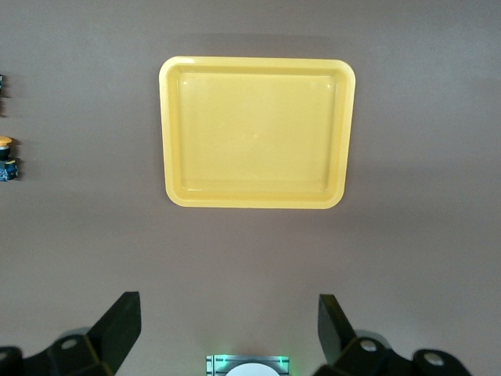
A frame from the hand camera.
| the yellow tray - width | 0.334 m |
